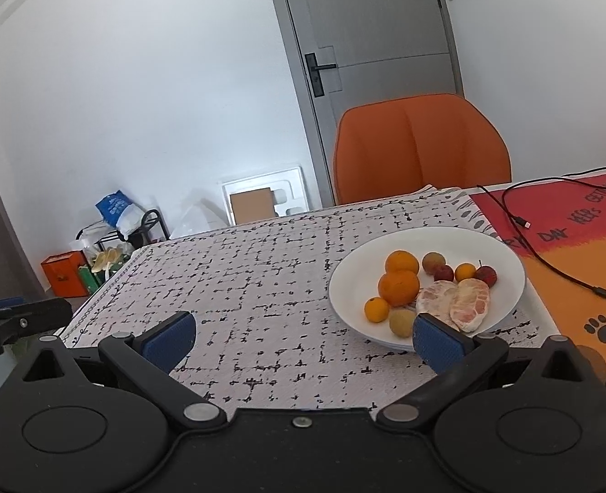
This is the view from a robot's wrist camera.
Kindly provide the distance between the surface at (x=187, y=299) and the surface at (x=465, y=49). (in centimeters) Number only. 165
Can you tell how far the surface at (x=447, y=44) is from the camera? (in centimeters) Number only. 144
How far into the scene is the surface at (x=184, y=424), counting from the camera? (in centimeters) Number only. 5
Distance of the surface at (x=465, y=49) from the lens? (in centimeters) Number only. 132
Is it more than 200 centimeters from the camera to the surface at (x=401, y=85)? No.
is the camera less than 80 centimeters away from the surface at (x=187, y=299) Yes.
